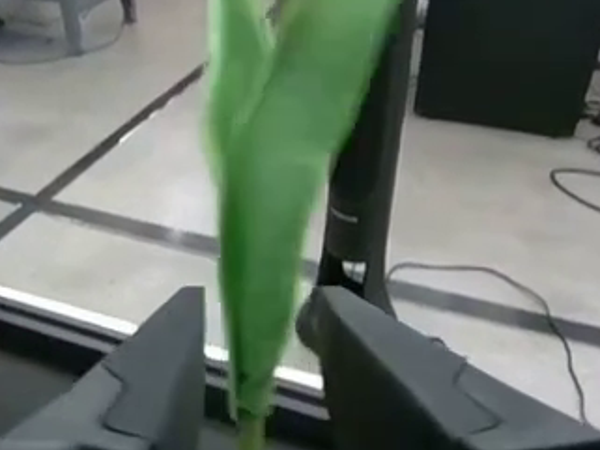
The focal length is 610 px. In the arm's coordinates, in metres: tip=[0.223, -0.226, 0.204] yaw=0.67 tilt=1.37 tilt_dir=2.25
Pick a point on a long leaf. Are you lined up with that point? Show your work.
Long leaf: pixel (277, 165)
Going straight down, the gripper lands at: (276, 316)
Offset right in the image ≈ 0.000 m
Offset up in the image ≈ -0.004 m
Image right, in the arm's axes = (cos(yaw), sin(yaw)) = (cos(0.67), sin(0.67)) = (0.784, 0.621)
Image up, in the arm's axes = (-sin(yaw), cos(yaw)) = (-0.621, 0.784)
Move = offset right × image right + offset up × image up = 0.000 × (0.784, 0.621) + (-0.004) × (-0.621, 0.784) = (0.002, -0.003) m
Goal = tip + move = (0.223, -0.226) + (0.002, -0.003) = (0.225, -0.229) m
Distance to move = √(0.002² + (-0.003)²) = 0.004 m
Lined up (within 0.02 m)? 0.004 < 0.02, so yes
